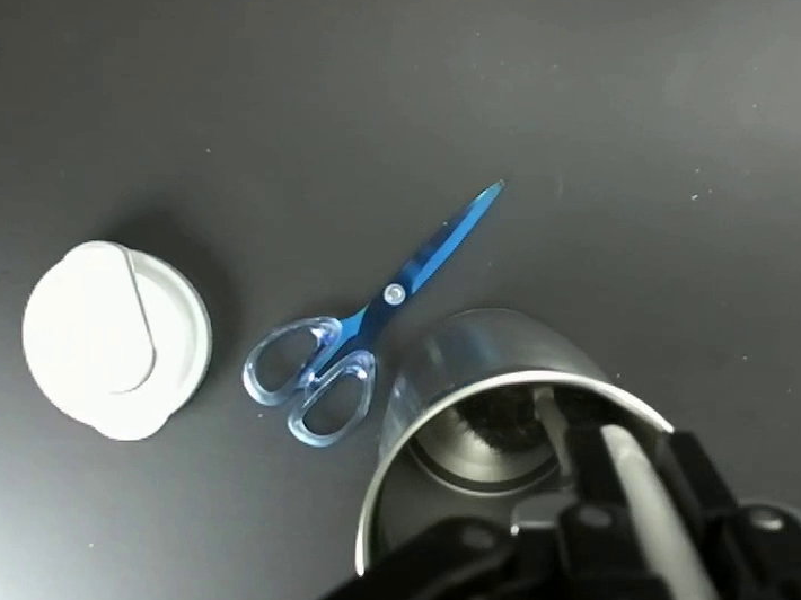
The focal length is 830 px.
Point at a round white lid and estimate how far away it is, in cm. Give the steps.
Pixel: (113, 326)
Edges: (47, 271), (183, 403)
Size in the image = sqrt((183 - 47)^2 + (403 - 271)^2) = 190 px
Actual size: about 8.8 cm
Depth = focal length * actual size / size in the image = 830 * 8.8 / 190 = 38.4 cm
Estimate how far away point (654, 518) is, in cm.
14.2
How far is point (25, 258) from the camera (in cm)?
40.4
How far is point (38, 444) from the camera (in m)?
0.42
